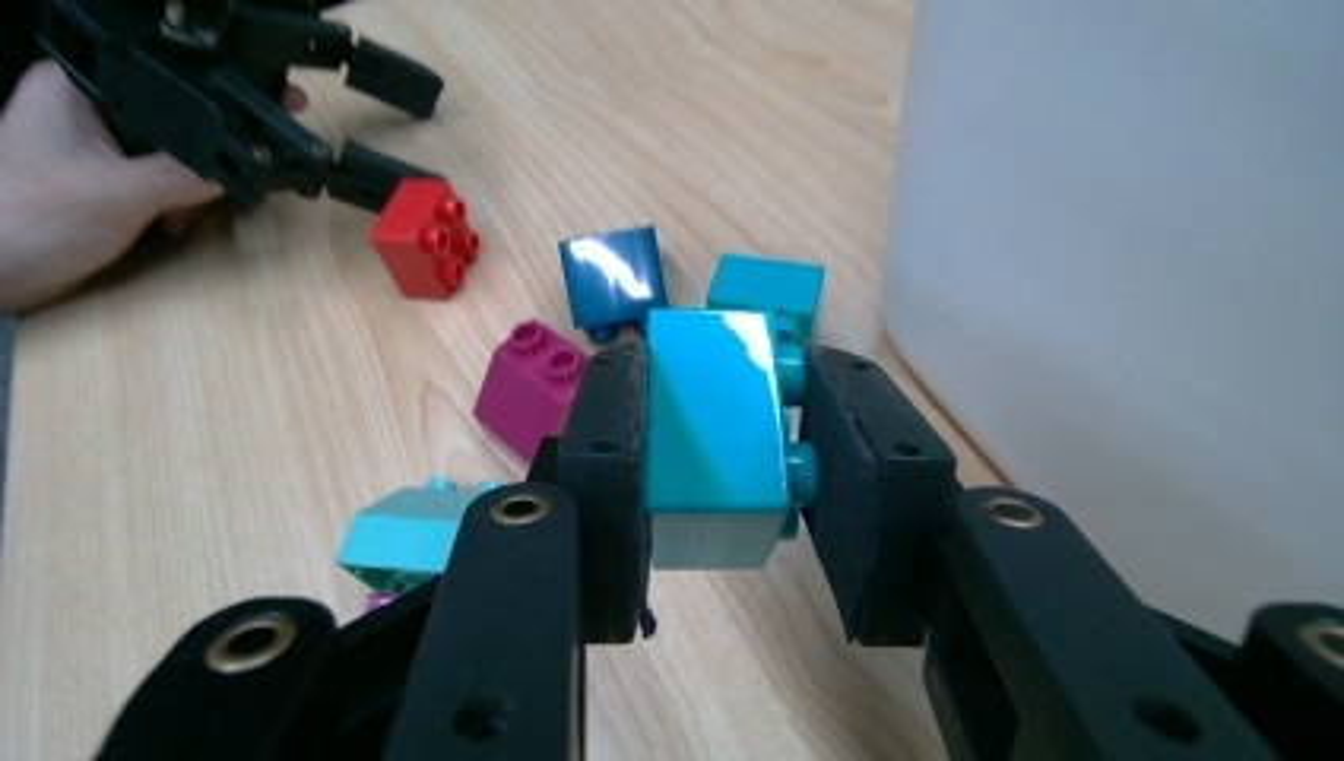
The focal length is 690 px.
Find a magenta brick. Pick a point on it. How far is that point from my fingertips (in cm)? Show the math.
Where the fingertips would meet: at (724, 420), depth ≈ 11.2 cm
Magenta brick: at (534, 372), depth ≈ 19.6 cm
Forward = object depth - fingertip depth = 19.6 - 11.2 = 8.4 cm
Right of the fingertips ≈ -4.7 cm
Down from the fingertips ≈ -0.9 cm
Straight-line distance = √(forward² + right² + down²) = √(8.4² + (-4.7)² + (-0.9)²) = 9.7 cm
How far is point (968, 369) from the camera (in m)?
0.17
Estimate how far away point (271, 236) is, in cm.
29.8
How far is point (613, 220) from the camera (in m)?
0.27
